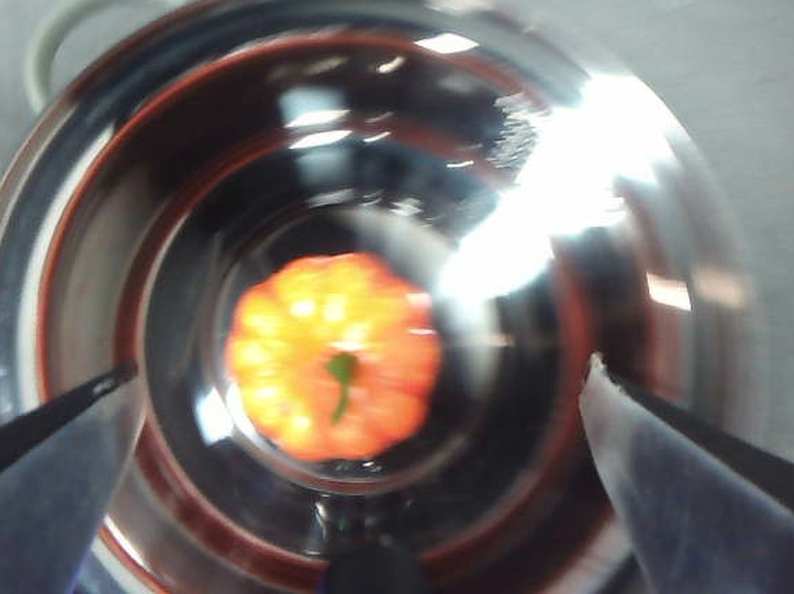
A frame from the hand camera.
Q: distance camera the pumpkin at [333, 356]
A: Approx. 217 mm.
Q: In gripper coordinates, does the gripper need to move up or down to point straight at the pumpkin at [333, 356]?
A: Down.
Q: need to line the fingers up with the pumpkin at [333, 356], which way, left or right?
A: Left.
